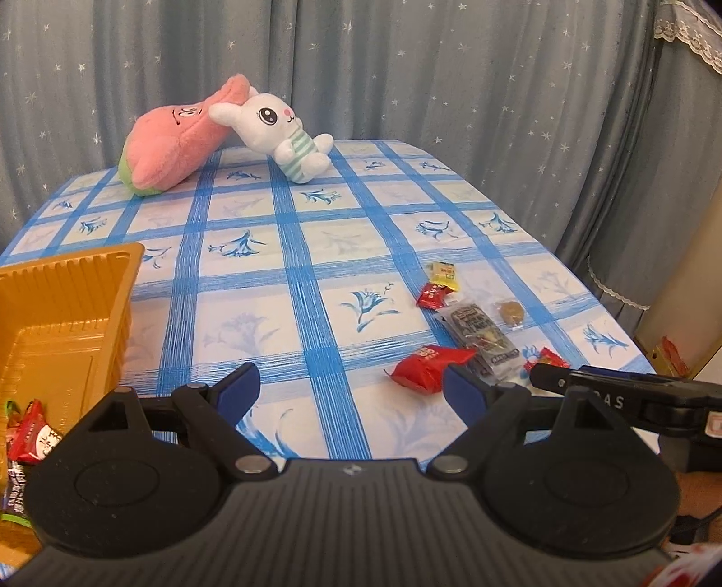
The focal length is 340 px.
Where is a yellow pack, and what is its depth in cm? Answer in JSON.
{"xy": [445, 274], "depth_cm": 34.6}
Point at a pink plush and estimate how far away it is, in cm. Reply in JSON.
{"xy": [171, 144], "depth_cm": 39.8}
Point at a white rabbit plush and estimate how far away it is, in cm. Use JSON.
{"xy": [275, 131], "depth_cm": 42.8}
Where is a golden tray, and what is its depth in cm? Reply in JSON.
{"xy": [67, 307], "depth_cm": 24.4}
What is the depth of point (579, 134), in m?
0.84
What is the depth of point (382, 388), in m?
0.25
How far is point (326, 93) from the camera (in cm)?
64.5
